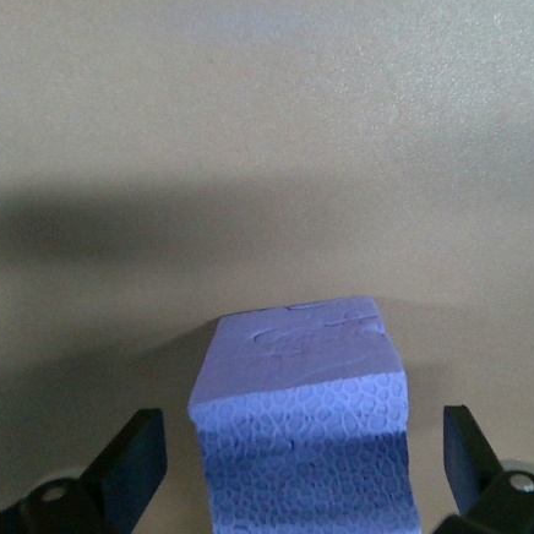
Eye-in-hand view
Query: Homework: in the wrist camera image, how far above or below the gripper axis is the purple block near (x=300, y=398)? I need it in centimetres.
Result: up: 2.4
